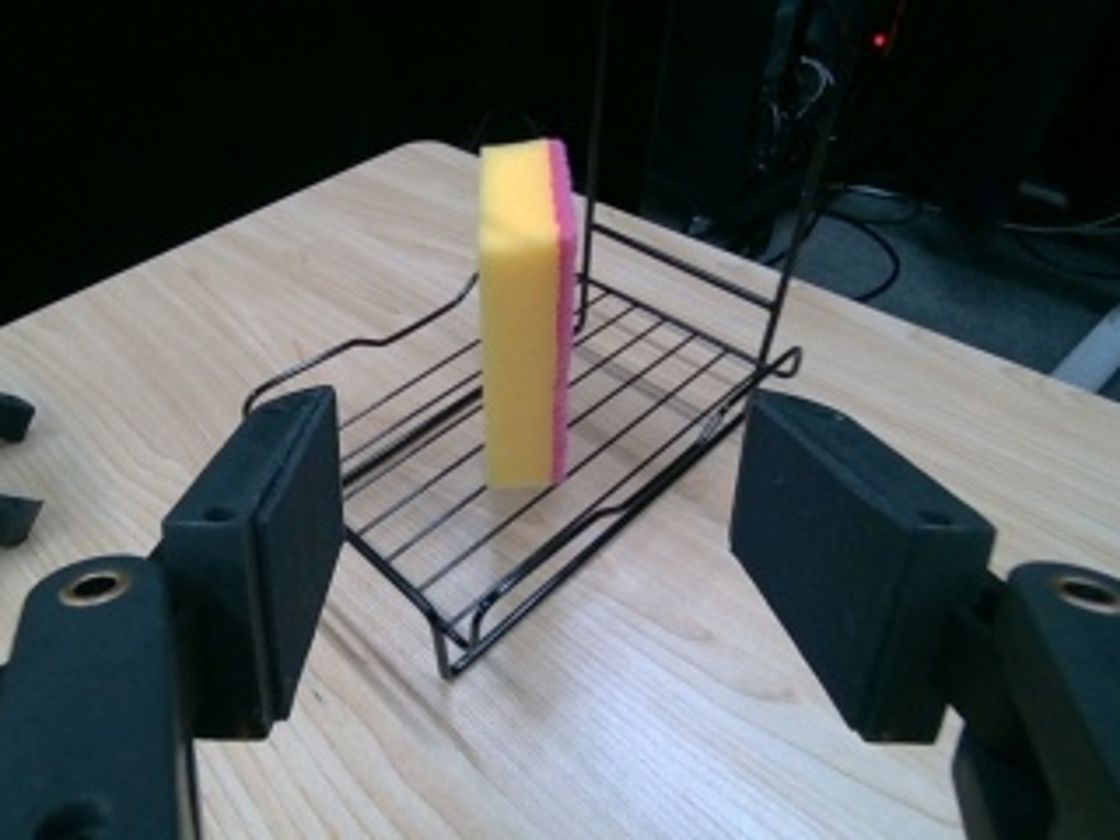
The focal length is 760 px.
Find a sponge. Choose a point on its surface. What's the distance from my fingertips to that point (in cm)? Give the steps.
Where the fingertips would meet: at (538, 464), depth ≈ 11.2 cm
Sponge: at (526, 218), depth ≈ 23.1 cm
Ahead = object depth - fingertip depth = 23.1 - 11.2 = 11.9 cm
Right of the fingertips ≈ 0.6 cm
Down from the fingertips ≈ -6.7 cm
Distance = sqrt(ahead^2 + right^2 + down^2) = sqrt(11.9^2 + 0.6^2 + (-6.7)^2) = 13.7 cm
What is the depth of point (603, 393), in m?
0.384
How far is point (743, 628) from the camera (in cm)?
28.4
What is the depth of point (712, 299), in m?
0.439
